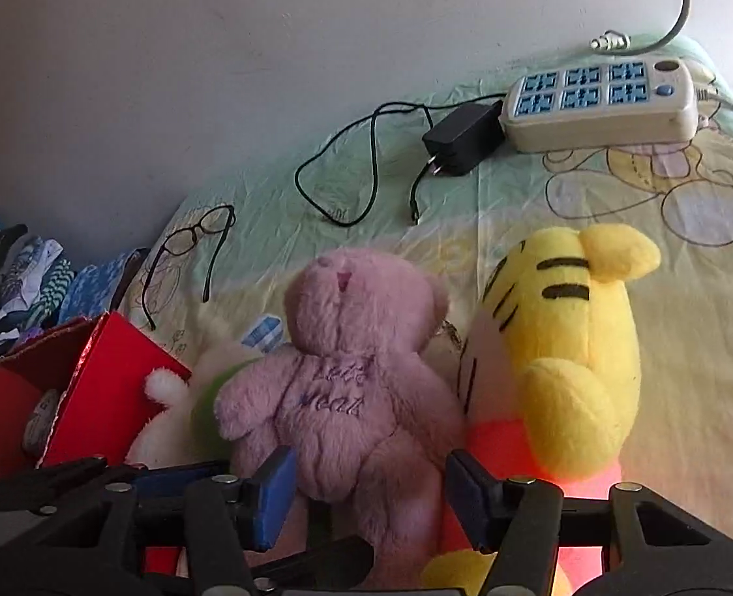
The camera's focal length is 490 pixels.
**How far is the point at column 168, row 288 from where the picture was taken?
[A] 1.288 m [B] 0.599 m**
B

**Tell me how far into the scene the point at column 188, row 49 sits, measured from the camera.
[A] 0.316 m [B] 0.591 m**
B

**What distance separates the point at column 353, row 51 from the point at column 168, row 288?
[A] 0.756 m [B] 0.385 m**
B

